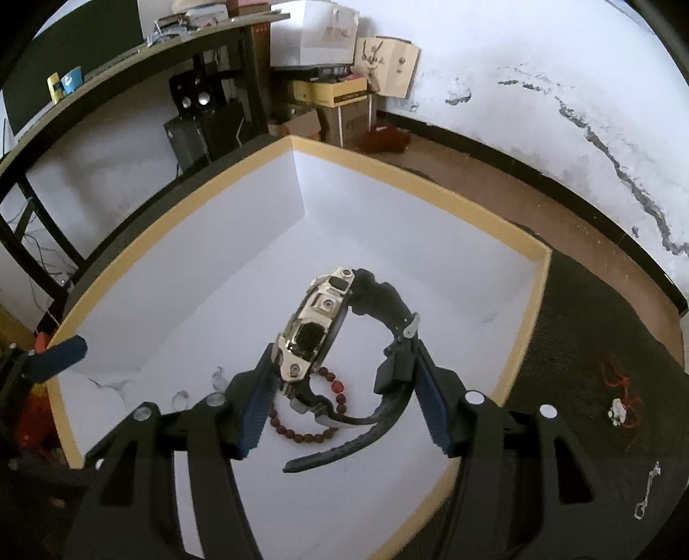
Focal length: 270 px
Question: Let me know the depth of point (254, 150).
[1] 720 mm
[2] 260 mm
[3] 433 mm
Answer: [3] 433 mm

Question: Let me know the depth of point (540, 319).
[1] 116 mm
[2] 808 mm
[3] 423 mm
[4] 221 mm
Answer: [4] 221 mm

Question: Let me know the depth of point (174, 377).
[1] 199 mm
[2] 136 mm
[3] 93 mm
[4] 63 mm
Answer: [1] 199 mm

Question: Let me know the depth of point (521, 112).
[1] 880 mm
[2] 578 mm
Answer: [1] 880 mm

